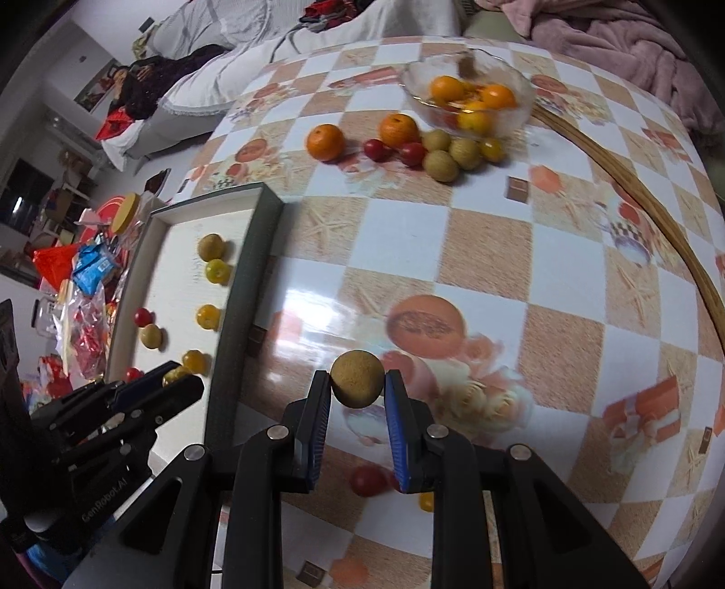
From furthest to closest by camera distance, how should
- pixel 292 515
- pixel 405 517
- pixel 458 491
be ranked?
pixel 292 515
pixel 405 517
pixel 458 491

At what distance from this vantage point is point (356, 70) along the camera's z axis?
288 mm

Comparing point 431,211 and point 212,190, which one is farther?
point 212,190

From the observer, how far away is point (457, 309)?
0.17 meters

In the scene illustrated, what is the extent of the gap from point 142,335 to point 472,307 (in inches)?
12.17

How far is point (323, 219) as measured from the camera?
0.746ft

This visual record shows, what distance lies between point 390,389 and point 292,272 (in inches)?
5.74

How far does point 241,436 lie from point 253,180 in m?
0.26

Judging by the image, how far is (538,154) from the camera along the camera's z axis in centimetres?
18.1

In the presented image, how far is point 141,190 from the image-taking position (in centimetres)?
164.3

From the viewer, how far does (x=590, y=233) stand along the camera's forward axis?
153mm

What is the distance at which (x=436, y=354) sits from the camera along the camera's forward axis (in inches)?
6.77

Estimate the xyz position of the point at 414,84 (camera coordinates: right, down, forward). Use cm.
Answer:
(5.8, -22.1, 20.3)

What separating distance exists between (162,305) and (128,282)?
0.07 meters

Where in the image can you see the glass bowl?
(471, 91)

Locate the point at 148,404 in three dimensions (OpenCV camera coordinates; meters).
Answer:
(-0.110, 0.051, 0.112)

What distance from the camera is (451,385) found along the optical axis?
16.4 centimetres

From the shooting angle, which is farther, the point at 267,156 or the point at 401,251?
the point at 267,156
